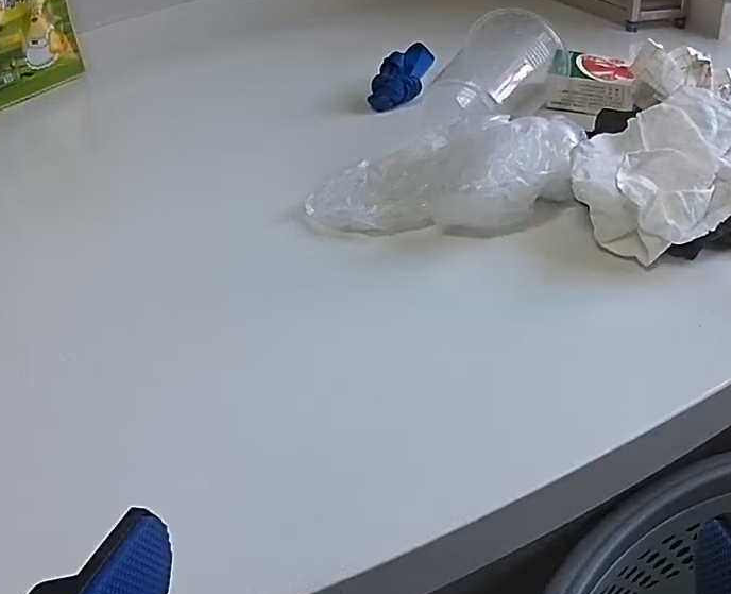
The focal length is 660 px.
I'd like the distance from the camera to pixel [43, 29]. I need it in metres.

From the viewpoint of this photo, pixel [43, 29] is 0.532 metres away.

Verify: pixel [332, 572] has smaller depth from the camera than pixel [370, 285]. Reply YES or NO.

YES

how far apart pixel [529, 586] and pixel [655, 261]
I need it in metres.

The estimated distance from pixel [655, 261] to pixel [529, 586] is 0.155 metres.

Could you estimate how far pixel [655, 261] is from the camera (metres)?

In this image, the depth of pixel [655, 261] is roughly 0.273 metres.

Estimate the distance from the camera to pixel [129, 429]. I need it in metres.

The camera's distance to pixel [129, 429] comes out to 0.223 metres.

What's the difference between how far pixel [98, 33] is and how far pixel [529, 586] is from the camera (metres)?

The range offset of pixel [98, 33] beyond pixel [529, 586] is 0.319 metres.

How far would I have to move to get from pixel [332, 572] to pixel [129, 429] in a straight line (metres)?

A string stretched from pixel [332, 572] to pixel [129, 429] would measure 0.096 metres.

